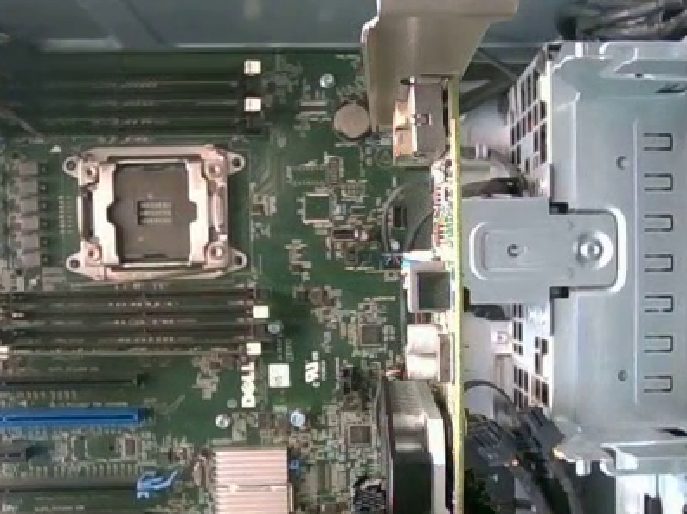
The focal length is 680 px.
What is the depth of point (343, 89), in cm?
39.2
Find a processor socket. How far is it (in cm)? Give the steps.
Position in the image: (153, 203)
Edge pixels: (79, 214), (228, 211)
Span in the image = √((228 − 79)² + (214 − 211)²) = 149 px
Actual span ≈ 8.4 cm
Distance from the camera = focal length × actual span ÷ span in the image = 680 × 8.4 ÷ 149 = 38.3 cm
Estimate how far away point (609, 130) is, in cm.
31.7
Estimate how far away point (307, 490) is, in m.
0.40
